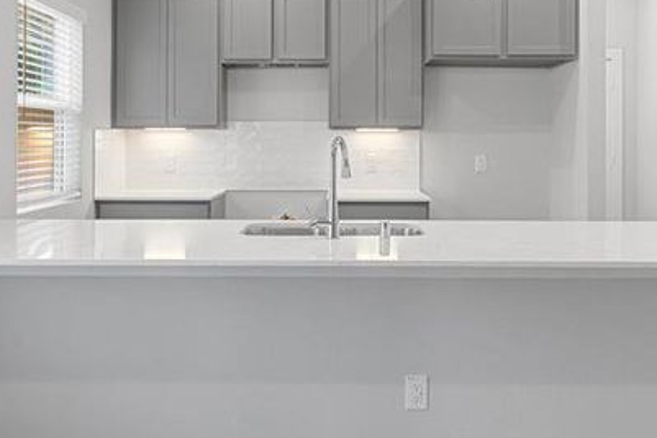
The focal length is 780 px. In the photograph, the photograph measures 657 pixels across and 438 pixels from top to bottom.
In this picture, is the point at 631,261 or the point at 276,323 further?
the point at 276,323

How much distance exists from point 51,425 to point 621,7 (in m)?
6.00

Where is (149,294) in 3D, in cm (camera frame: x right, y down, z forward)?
(-63, 26, 280)

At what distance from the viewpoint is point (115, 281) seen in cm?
280

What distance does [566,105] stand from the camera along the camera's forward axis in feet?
16.8

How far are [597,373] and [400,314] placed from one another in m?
0.73

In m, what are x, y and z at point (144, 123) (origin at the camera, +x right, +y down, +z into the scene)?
(-1.25, -0.66, 5.29)

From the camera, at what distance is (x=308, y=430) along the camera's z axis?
2.85 meters

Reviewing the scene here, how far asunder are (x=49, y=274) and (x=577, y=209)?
3354mm

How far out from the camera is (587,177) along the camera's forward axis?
4797mm

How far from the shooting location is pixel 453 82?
5487 millimetres

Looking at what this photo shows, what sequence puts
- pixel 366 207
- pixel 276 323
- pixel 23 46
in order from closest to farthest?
1. pixel 276 323
2. pixel 23 46
3. pixel 366 207

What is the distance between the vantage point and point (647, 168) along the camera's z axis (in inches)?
261

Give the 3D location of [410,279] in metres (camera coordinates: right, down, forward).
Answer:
(0.29, 0.21, 2.77)

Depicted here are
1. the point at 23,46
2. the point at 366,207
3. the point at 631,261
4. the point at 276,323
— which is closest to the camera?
the point at 631,261

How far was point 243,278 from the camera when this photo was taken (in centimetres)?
276

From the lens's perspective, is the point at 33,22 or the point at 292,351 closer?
the point at 292,351

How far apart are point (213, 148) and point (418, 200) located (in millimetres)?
1556

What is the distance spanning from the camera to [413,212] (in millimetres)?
5169

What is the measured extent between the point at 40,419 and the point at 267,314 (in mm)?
889

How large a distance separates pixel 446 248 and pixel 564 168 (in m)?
2.90

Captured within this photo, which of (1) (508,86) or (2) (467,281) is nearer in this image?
(2) (467,281)

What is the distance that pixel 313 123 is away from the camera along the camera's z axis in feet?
18.3
